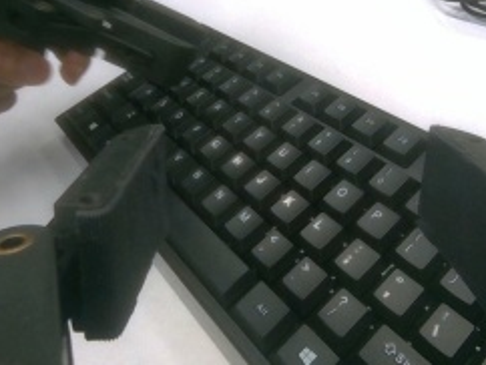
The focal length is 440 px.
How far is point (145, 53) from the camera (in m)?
0.184
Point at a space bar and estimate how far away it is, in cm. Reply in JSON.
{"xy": [223, 273], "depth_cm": 17.4}
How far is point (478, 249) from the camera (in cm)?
7.8
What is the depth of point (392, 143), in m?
0.198
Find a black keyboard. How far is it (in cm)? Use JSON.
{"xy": [304, 259], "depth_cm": 16.9}
